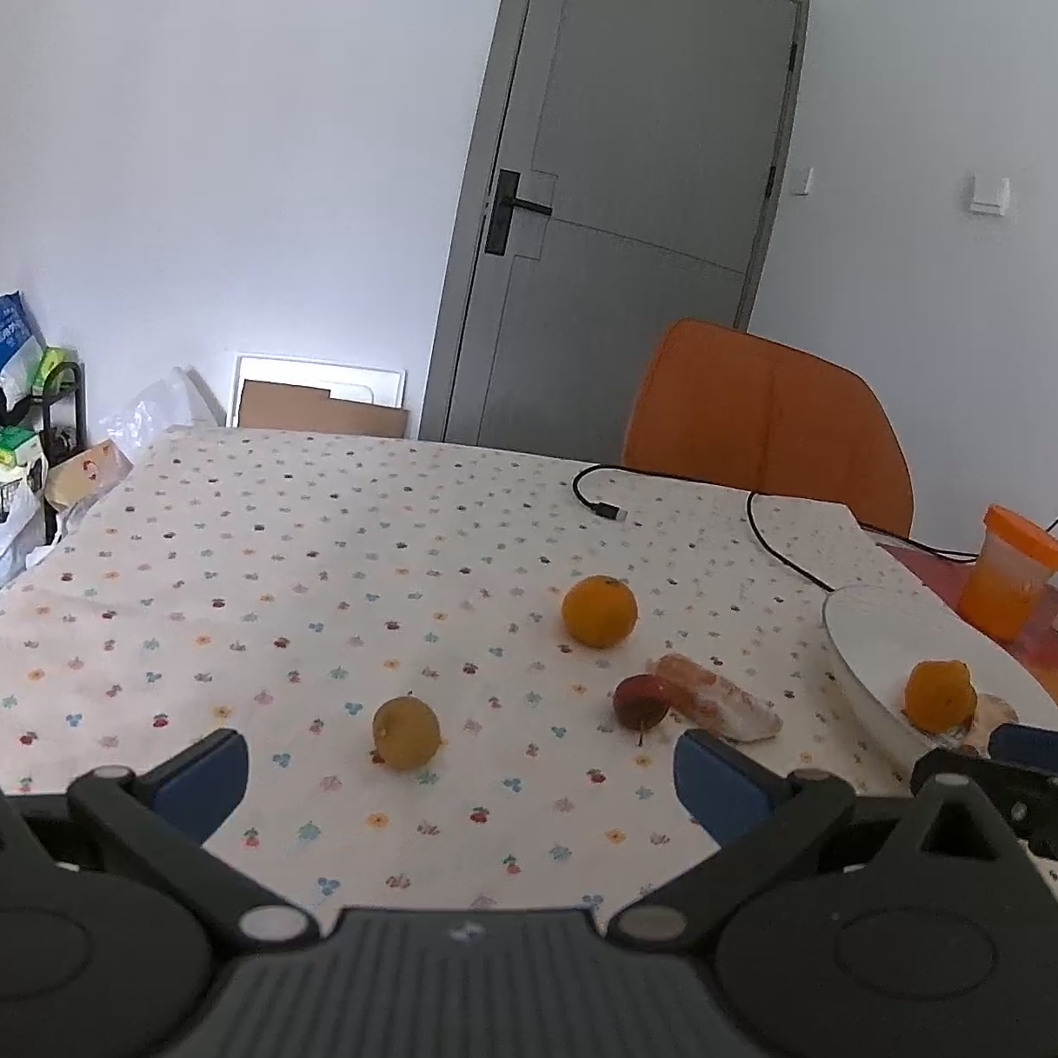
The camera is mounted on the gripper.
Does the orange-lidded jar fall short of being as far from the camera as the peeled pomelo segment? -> no
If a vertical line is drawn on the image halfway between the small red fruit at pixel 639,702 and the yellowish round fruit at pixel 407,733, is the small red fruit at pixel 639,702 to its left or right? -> right
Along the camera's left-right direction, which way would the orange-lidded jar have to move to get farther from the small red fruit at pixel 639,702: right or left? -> right
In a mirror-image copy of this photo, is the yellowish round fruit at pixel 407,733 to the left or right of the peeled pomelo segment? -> right
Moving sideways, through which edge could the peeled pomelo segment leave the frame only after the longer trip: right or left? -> left
